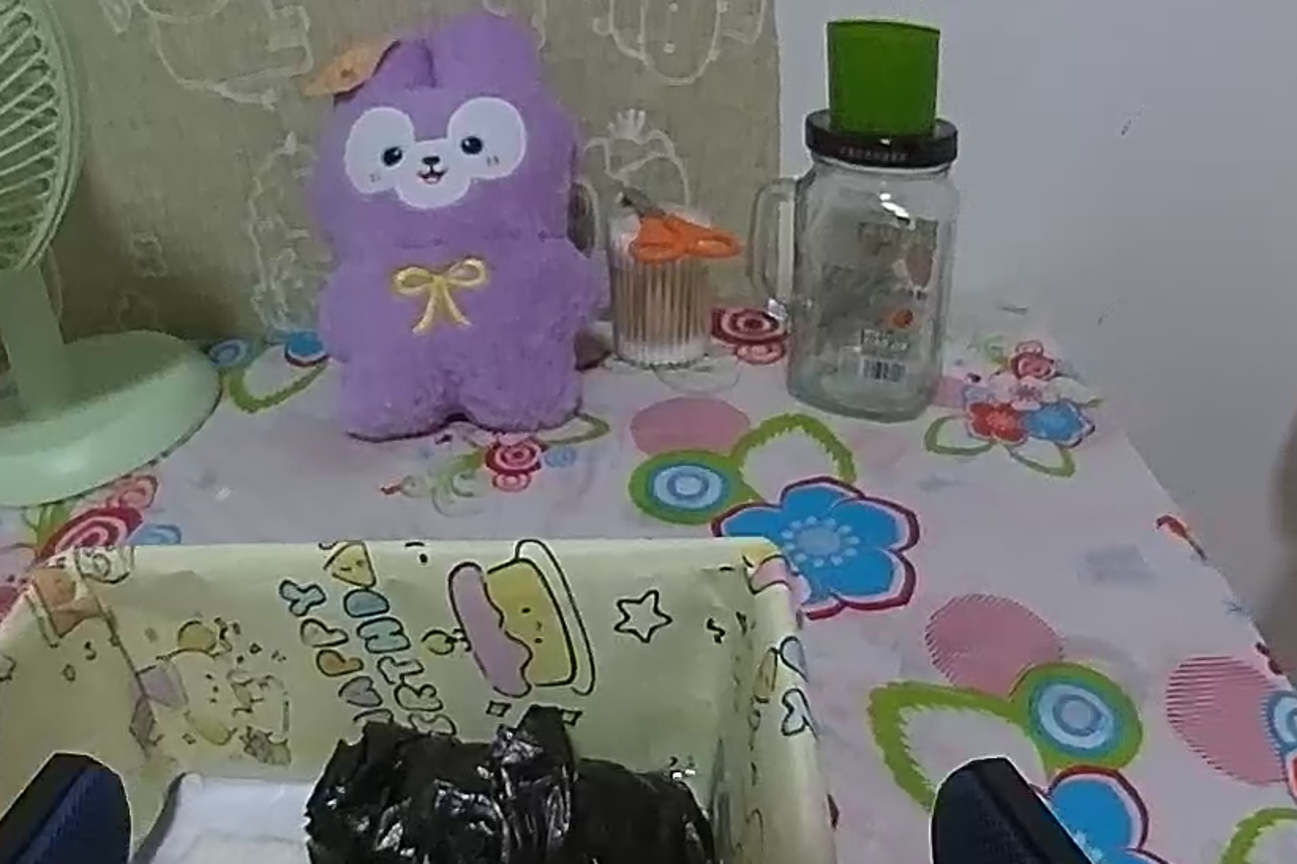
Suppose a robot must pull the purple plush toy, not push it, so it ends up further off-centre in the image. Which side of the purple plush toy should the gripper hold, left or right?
Left.
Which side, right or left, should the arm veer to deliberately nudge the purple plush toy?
Left.
